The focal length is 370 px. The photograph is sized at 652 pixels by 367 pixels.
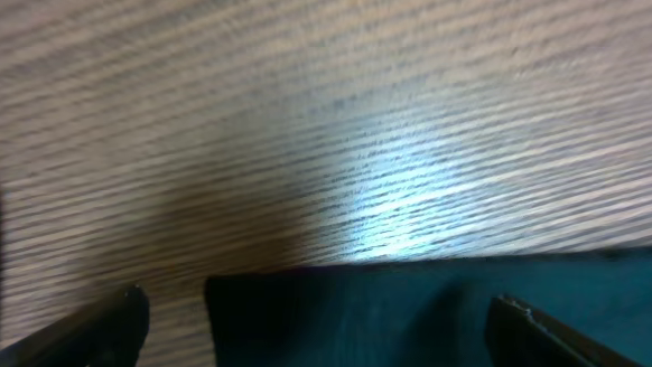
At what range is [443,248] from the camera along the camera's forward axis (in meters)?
0.125

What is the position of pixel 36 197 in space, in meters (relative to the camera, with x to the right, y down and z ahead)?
(-0.101, 0.005, 0.124)

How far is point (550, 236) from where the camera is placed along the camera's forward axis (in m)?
0.126

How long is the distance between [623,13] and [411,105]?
0.288ft

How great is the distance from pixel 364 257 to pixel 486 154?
5.6 centimetres

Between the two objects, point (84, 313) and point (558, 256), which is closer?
point (84, 313)

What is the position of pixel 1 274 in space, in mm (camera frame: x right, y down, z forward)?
(-110, 31, 121)

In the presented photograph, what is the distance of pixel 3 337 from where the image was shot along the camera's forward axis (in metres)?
0.119

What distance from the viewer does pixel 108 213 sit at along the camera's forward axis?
124 millimetres

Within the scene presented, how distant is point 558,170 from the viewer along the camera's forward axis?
5.06 inches

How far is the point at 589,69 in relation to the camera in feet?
0.435

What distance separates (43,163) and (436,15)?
0.151 meters

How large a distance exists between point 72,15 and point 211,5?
0.170ft

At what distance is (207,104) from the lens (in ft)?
0.422

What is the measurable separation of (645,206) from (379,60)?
0.348ft

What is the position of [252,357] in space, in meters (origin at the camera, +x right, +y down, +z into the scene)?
(-0.024, 0.057, 0.120)

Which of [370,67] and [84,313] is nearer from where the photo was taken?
[84,313]

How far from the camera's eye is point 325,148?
128 mm

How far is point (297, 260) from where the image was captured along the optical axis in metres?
0.123

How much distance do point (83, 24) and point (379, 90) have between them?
11.2 cm
